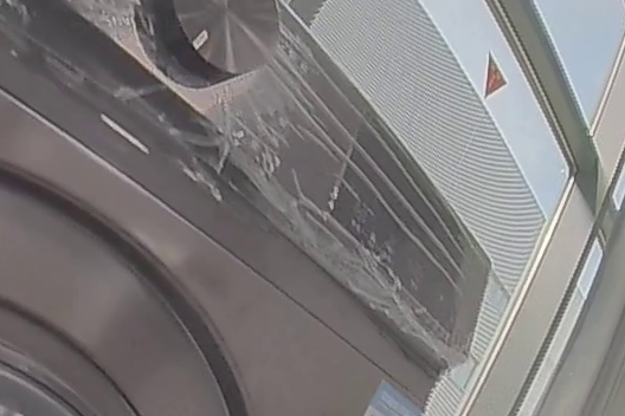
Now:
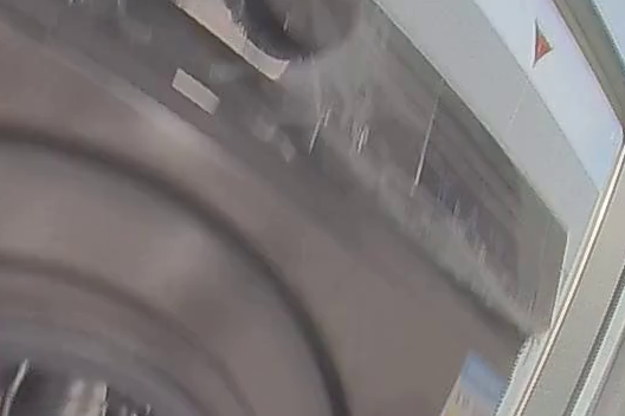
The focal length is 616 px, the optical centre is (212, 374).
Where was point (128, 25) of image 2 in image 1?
[35, 40]
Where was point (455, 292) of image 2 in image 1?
[365, 320]
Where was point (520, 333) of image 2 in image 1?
[437, 363]
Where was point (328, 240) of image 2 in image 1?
[232, 263]
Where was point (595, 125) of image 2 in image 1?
[544, 159]
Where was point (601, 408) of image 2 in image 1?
out of view
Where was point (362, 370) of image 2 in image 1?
[265, 394]
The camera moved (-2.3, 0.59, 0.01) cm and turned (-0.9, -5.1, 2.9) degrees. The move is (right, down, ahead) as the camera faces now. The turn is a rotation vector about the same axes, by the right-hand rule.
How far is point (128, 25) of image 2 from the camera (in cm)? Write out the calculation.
Same point in image 1: (35, 40)
Lens distortion: too large to triangulate
Depth by eye ≈ 21.2 cm
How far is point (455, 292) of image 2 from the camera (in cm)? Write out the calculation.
Same point in image 1: (365, 320)
Lens distortion: too large to triangulate
Depth by eye ≈ 35.0 cm
